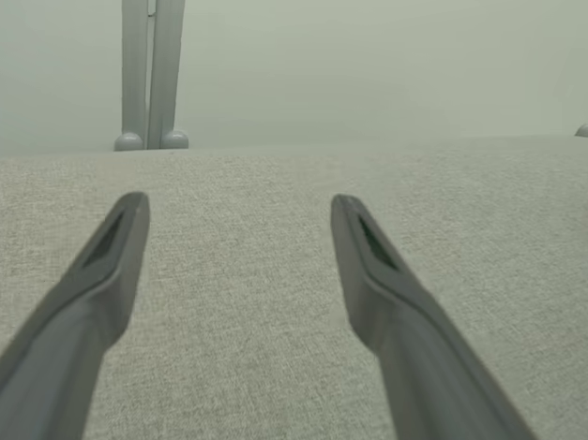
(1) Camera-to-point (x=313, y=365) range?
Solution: I'd estimate 20.3cm.
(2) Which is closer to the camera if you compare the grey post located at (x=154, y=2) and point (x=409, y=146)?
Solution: Point (x=409, y=146), it seems.
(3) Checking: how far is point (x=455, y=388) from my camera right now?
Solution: I'd estimate 6.7cm.
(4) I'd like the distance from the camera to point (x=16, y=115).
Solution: It's roughly 54.2cm from the lens.
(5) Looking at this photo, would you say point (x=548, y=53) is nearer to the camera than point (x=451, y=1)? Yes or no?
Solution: no
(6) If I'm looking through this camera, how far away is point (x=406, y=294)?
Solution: About 8.0cm from the camera.
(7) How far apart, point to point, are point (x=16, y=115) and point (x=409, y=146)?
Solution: Estimated: 48.1cm.
